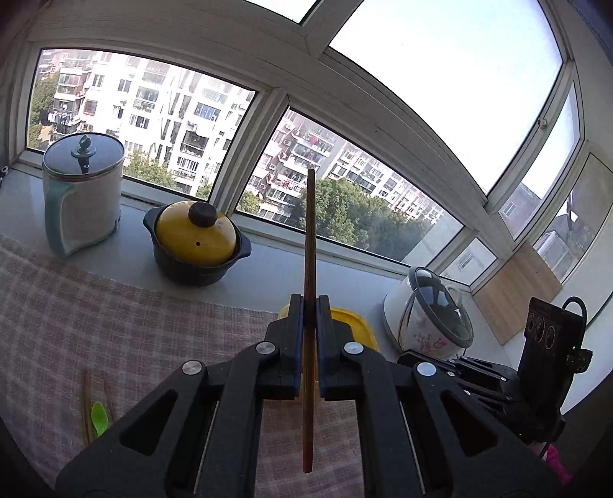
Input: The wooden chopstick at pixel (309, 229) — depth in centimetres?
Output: Roughly 14.2 cm from the viewpoint.
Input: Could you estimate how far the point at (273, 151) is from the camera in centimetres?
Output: I'd say 48.9 cm.
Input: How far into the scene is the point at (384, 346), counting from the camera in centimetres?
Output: Estimated at 51.8 cm.
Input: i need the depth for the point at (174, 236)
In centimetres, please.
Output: The point at (174, 236) sits about 32.1 cm away.
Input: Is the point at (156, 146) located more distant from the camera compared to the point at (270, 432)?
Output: yes
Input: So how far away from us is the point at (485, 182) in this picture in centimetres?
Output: The depth is 71.1 cm.
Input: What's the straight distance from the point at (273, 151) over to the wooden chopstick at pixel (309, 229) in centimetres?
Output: Roughly 40.3 cm in a straight line.
